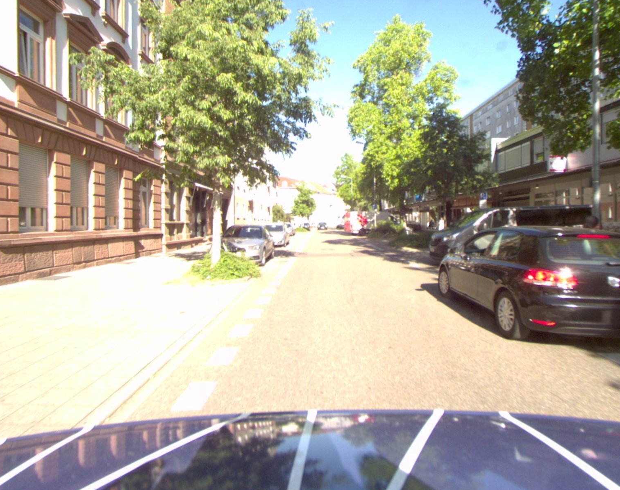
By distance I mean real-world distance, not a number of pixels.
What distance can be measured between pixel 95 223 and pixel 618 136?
16589 mm

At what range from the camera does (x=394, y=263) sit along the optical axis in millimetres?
13944

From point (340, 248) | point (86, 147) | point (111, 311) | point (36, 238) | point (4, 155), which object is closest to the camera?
point (111, 311)

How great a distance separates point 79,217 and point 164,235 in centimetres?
576

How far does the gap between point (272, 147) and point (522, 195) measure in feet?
71.3

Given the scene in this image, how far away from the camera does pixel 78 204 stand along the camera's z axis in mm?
11682

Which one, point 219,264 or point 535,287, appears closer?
point 535,287

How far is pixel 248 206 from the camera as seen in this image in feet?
125

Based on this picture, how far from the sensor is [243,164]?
10.7 meters

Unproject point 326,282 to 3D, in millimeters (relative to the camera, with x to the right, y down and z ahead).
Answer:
(440, 972, 9882)

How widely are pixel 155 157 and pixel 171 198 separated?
2.76m

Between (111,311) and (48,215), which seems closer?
(111,311)

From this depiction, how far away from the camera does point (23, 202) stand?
9.49 m

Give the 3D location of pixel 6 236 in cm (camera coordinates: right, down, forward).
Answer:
(-709, -22, 879)

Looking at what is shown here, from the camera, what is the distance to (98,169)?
12.6m

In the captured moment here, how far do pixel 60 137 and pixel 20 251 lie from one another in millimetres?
3427

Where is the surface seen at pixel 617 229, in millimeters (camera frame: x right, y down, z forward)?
(13581, -706, 16345)

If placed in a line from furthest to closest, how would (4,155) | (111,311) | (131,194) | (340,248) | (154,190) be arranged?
(340,248) → (154,190) → (131,194) → (4,155) → (111,311)

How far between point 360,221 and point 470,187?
1880cm

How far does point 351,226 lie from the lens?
38244 millimetres

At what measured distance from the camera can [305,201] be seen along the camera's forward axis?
58.7 metres

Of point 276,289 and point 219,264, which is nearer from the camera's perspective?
point 276,289

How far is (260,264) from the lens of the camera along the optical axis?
41.4ft
